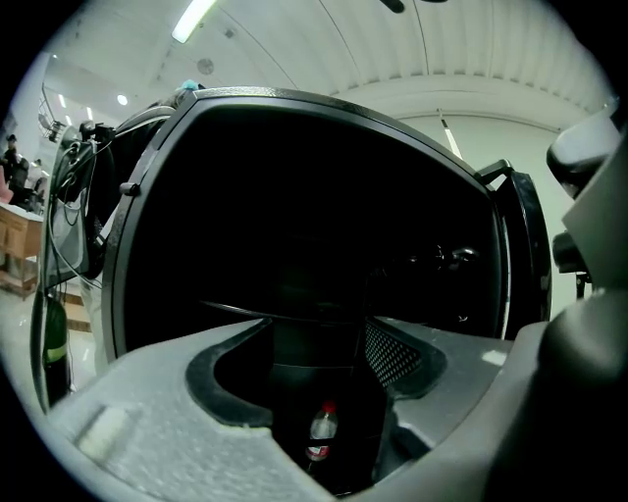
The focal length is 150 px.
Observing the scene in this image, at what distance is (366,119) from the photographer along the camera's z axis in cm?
9.5

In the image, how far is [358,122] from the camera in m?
0.093

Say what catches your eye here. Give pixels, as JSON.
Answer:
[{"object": "green bottle", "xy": [54, 339]}, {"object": "small red-capped bottle", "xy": [322, 430]}]

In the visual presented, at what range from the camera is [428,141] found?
112mm

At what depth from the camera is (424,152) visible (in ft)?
0.362

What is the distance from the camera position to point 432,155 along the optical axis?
10.9 cm

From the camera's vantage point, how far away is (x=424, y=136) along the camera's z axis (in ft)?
0.374

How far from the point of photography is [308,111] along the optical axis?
88 millimetres

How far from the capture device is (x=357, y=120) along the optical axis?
0.306 ft
